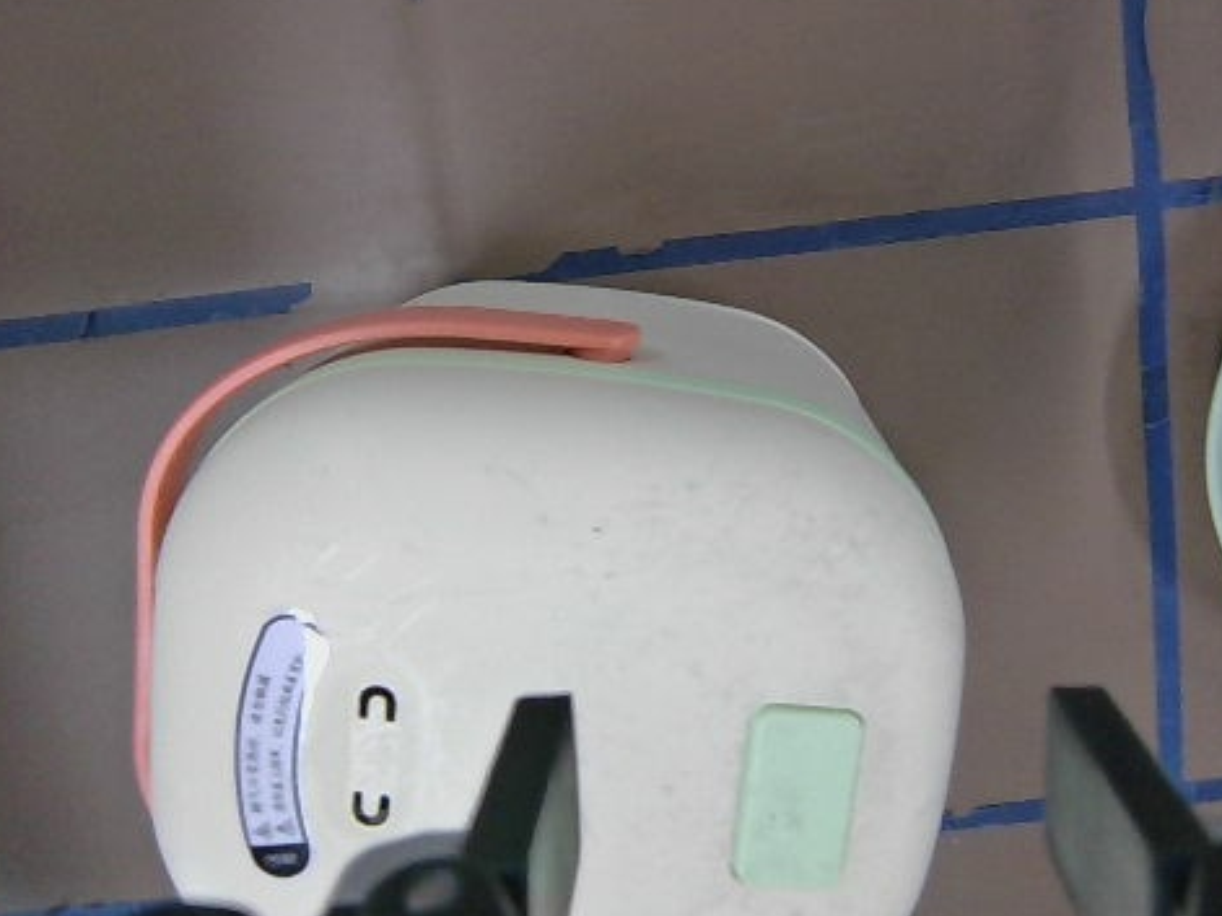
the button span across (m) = 0.026
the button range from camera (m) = 0.267
